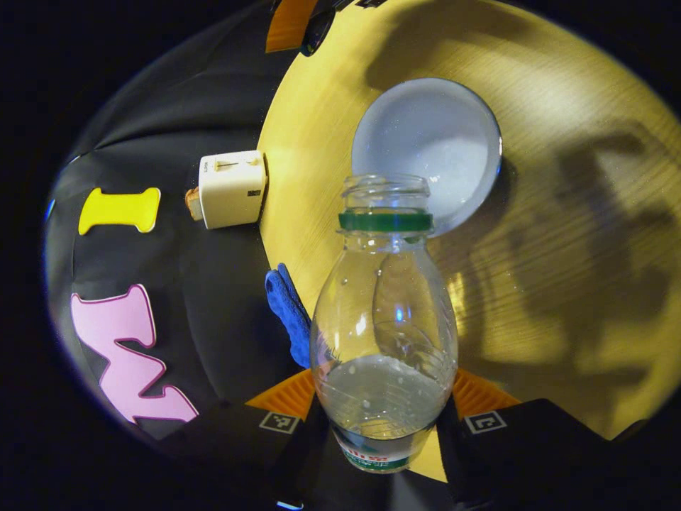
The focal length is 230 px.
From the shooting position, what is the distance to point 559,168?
61 mm

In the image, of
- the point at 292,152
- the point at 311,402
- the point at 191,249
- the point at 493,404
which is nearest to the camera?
the point at 493,404

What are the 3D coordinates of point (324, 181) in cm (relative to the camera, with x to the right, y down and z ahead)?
(-2.1, -9.8, 25.3)

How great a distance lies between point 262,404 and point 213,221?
52.1 centimetres

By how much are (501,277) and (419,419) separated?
97 mm

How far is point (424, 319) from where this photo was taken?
7.3 centimetres

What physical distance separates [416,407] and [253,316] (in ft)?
1.499

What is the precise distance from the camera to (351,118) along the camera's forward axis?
0.184 metres

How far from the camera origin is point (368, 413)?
2.69 inches

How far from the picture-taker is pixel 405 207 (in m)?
0.080

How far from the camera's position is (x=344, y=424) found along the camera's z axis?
0.231 feet

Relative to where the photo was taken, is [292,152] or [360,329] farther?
[292,152]

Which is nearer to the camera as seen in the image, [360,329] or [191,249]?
[360,329]

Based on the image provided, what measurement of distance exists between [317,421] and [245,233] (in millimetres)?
573

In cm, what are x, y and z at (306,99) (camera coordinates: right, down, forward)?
(-6.3, -25.6, 25.3)

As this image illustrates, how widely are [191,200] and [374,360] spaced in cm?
58.1

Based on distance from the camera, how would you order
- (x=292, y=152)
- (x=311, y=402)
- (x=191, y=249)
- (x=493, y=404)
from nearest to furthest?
(x=493, y=404), (x=311, y=402), (x=292, y=152), (x=191, y=249)

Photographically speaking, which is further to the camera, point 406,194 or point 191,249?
point 191,249

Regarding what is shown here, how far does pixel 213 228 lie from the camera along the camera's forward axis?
1.721ft

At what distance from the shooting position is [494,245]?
0.105 m

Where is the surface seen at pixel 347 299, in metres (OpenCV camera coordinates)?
(0.002, 0.018, 0.080)

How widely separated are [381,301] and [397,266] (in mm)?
15

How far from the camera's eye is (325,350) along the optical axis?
81 millimetres
